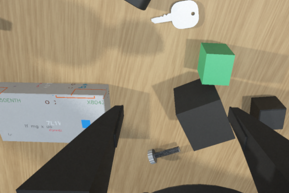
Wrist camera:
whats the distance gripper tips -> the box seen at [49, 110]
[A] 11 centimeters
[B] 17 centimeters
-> B
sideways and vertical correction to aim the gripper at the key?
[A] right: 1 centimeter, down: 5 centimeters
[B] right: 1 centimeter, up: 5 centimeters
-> B
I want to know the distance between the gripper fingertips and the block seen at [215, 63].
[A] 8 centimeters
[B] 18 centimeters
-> A
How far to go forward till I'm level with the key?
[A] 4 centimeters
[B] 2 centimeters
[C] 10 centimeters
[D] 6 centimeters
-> C
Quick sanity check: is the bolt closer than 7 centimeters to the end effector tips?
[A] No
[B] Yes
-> A
